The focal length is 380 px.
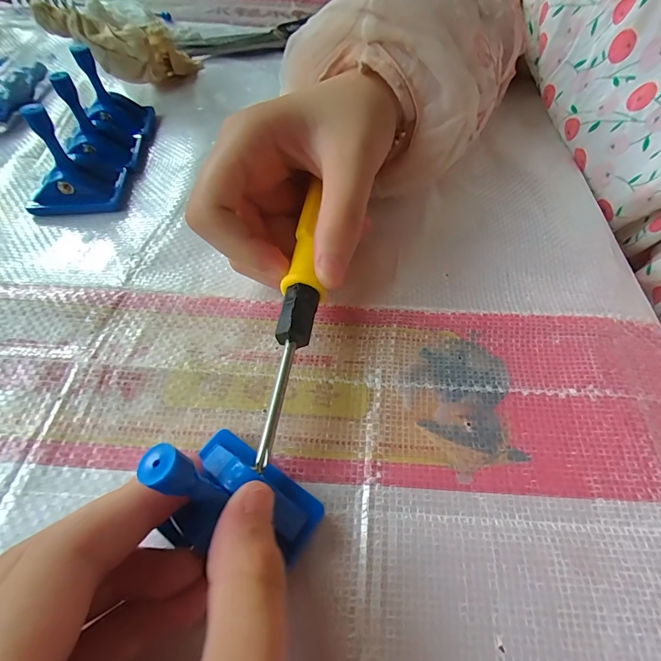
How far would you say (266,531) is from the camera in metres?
0.095

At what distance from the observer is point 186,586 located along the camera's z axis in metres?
0.100

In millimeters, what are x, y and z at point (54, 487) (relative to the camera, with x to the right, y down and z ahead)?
(-88, 50, 126)

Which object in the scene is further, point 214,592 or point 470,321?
point 470,321

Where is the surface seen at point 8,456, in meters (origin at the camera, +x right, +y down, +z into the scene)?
(-0.107, 0.042, 0.131)

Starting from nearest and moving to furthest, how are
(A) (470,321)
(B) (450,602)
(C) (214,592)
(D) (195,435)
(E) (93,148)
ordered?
(C) (214,592) → (B) (450,602) → (D) (195,435) → (A) (470,321) → (E) (93,148)

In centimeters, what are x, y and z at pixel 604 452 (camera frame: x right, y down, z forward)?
(9.5, 4.2, 13.0)

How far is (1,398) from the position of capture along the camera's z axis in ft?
0.467

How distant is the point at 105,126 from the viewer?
229mm

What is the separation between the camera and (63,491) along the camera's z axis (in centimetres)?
12.5

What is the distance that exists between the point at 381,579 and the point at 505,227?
0.173m

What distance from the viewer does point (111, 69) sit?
0.264 m

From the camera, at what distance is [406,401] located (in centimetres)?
14.3

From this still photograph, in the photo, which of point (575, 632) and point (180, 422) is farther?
point (180, 422)

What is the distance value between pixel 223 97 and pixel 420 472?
0.279 m

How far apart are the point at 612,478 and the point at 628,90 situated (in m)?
0.226

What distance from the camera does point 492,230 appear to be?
0.654ft

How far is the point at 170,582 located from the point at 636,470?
148 mm

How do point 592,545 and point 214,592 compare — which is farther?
point 592,545

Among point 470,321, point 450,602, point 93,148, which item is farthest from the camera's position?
point 93,148

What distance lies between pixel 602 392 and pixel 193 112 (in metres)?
0.286

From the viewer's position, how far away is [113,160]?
220 mm

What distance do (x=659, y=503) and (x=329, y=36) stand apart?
8.87 inches
